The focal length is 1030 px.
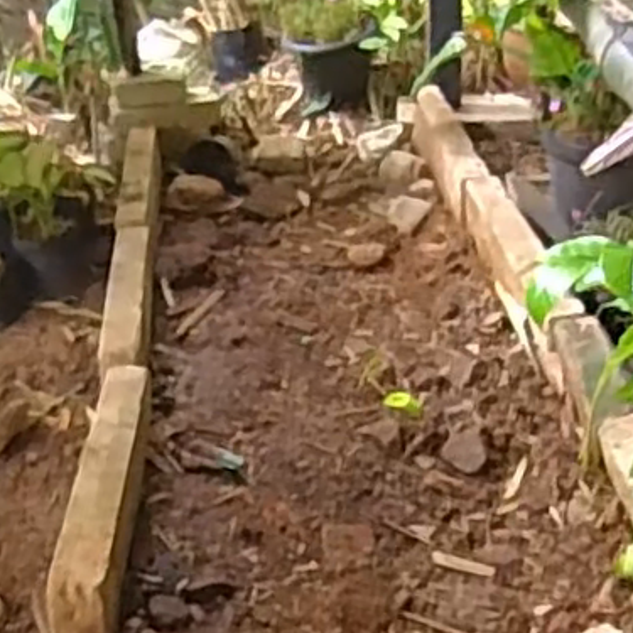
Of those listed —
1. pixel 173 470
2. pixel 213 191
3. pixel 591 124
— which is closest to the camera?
pixel 173 470

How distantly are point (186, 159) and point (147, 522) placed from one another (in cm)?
130.4

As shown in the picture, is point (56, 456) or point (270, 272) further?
point (270, 272)

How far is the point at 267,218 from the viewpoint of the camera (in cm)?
249.9

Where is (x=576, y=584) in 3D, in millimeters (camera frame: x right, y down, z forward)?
(351, 364, 1415)

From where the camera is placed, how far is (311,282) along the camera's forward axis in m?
2.241

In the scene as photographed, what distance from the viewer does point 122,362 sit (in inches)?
69.64

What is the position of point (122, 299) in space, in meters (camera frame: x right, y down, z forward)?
(-0.370, -0.032, 1.948)

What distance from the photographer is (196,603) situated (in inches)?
56.11

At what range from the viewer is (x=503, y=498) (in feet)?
5.220

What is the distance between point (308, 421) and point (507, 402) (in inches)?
13.40

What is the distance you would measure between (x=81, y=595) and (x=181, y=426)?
0.542m

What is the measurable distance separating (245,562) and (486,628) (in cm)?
35.8

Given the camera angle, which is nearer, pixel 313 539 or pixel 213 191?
pixel 313 539

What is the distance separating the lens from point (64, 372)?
205.7cm

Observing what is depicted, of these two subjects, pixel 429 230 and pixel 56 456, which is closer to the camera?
pixel 56 456

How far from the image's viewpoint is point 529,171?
103.92 inches

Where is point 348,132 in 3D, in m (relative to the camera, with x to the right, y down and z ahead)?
(0.084, -0.496, 2.823)

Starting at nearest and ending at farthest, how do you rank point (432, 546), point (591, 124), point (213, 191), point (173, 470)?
point (432, 546), point (173, 470), point (591, 124), point (213, 191)

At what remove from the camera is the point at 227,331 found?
2094 mm

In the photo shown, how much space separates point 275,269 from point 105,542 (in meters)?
1.056

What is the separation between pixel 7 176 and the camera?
230.6 cm

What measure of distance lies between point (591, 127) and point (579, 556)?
101.0 centimetres
